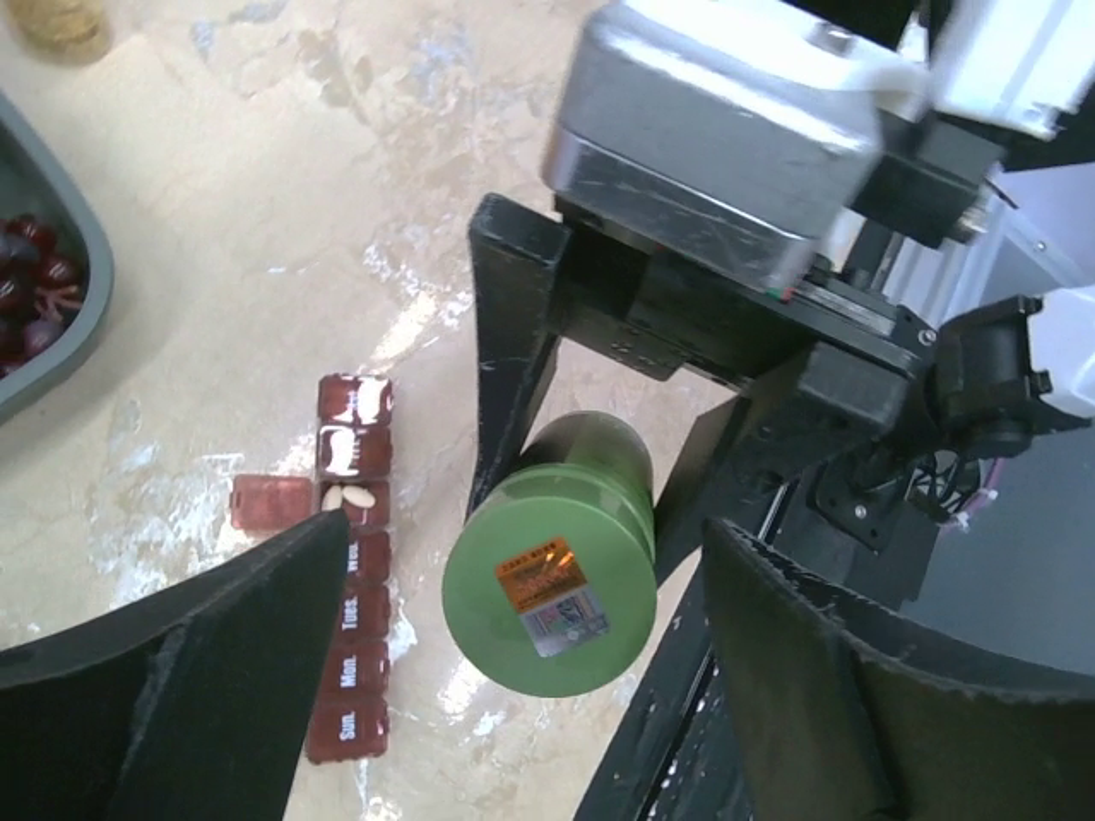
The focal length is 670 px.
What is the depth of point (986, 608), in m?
0.508
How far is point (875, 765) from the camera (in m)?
0.064
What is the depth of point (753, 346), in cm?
16.0
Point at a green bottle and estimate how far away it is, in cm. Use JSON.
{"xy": [550, 590], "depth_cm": 15.3}
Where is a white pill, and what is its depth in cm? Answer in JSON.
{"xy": [360, 496], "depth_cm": 36.5}
